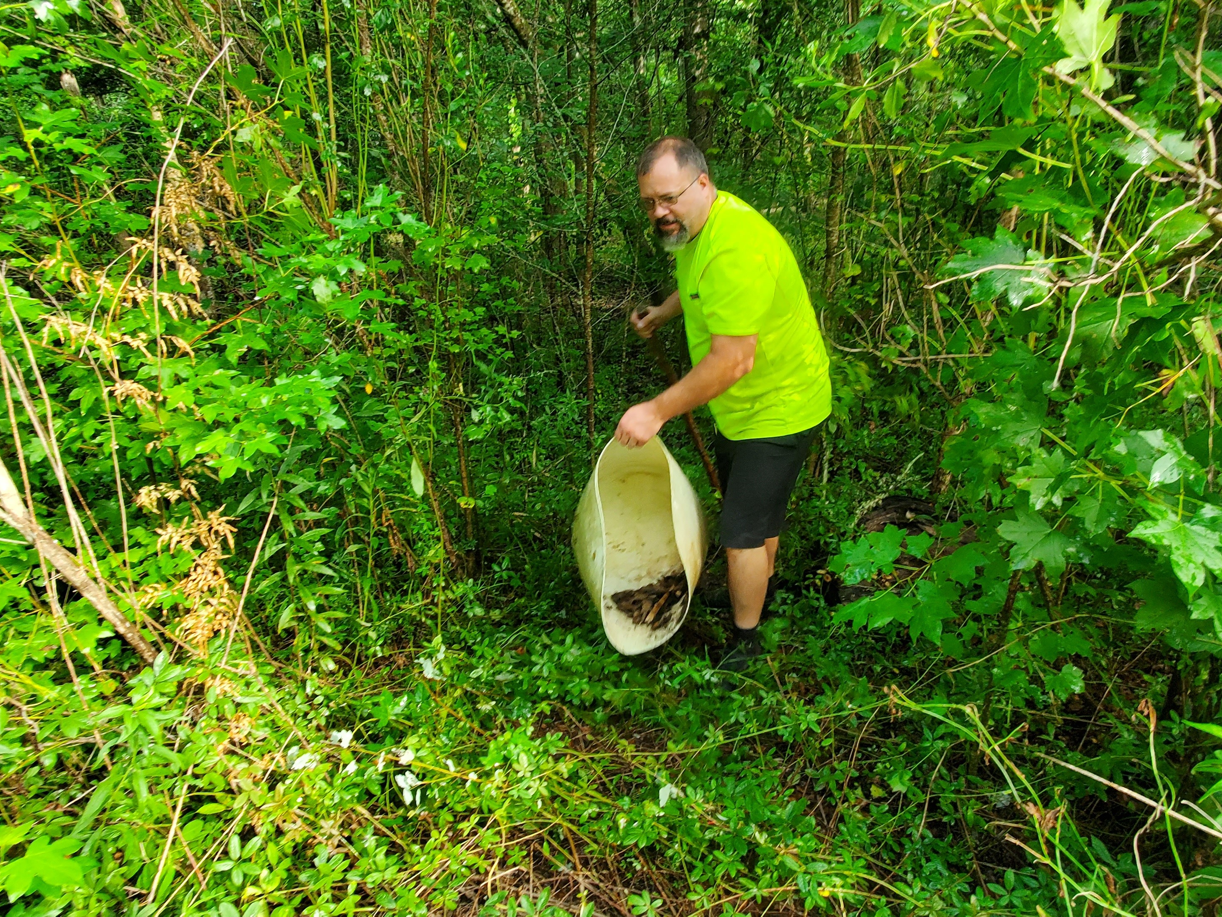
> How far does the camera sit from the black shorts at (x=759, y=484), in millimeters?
roughly 2727 millimeters
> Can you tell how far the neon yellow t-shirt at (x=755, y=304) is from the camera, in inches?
roughly 96.1 inches
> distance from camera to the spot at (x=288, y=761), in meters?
roughly 2.153 meters
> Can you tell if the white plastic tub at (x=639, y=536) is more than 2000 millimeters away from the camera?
yes
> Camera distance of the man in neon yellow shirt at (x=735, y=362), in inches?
roughly 97.4 inches
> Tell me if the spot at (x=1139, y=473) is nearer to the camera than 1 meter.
no
